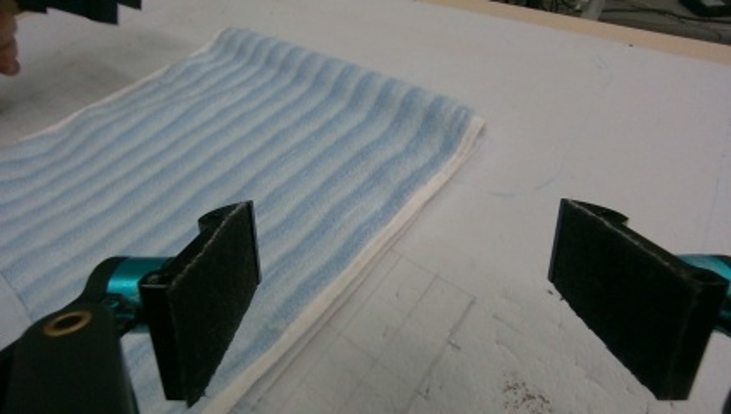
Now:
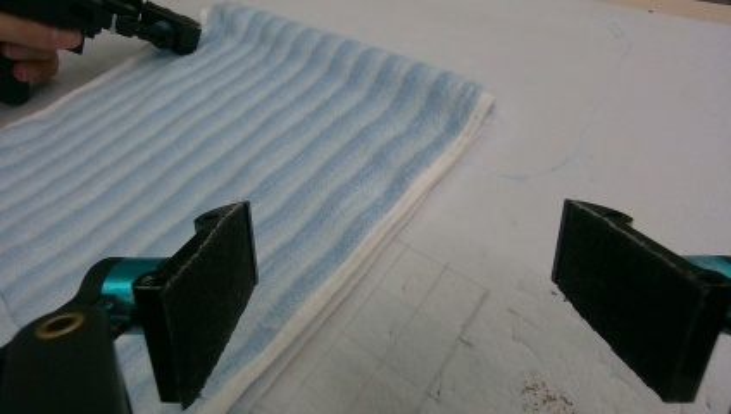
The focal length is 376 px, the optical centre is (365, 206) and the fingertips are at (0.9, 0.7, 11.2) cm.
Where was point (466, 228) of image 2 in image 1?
[456, 241]
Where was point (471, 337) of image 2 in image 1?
[458, 340]
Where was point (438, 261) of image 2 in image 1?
[430, 270]
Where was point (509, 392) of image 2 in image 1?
[492, 391]
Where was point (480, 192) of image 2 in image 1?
[470, 208]
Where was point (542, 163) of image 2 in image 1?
[528, 182]
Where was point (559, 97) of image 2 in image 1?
[545, 122]
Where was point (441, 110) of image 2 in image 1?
[436, 132]
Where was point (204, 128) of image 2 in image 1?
[212, 143]
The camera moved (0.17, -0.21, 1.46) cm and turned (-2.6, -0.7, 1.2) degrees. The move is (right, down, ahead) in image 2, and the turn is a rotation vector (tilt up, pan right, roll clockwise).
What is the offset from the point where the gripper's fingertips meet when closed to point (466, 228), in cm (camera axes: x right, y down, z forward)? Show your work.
In image 1: (456, 241)
Lens distortion: small
With the camera's turn undone = (456, 241) rotated by (2.6, 0.7, -1.2) degrees = (461, 222)
Shift in y = 222 − 228 = -6 px, too small to triangulate
Estimated depth ≈ 17.3 cm
Right of the camera = (x − centre x) × depth / focal length = (466 − 365) × 17.3 / 376 = 4.6 cm
Down from the camera = (y − centre y) × depth / focal length = (228 − 206) × 17.3 / 376 = 1.0 cm
Offset = (right, down, depth) − fingertips = (4.6, 1.0, 17.3) − (0.9, 0.7, 11.2) = (3.7, 0.3, 6.1) cm
Is that point where the fingertips would close? no
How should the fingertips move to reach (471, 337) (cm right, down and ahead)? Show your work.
In image 1: (458, 340)
Lens distortion: small
With the camera's turn undone = (458, 340) rotated by (2.6, 0.7, -1.2) degrees = (464, 319)
Shift in y = 319 − 337 = -18 px
Pixels from centre = 319 − 206 = 113 px
Depth = (focal length × move down − pixels from centre × move ahead) / shift = (376 × (-0.21) − 113 × 1.46) / (-18) = (-78.96 − 164.98) / (-18) = -243.94 / (-18) = 13.6 cm
Right of the camera = (x − centre x) × depth / focal length = (471 − 365) × 13.6 / 376 = 3.8 cm
Down from the camera = (y − centre y) × depth / focal length = (337 − 206) × 13.6 / 376 = 4.7 cm
Offset = (right, down, depth) − fingertips = (3.8, 4.7, 13.6) − (0.9, 0.7, 11.2) = (2.9, 4.0, 2.4) cm
Is that point where the fingertips would close? no
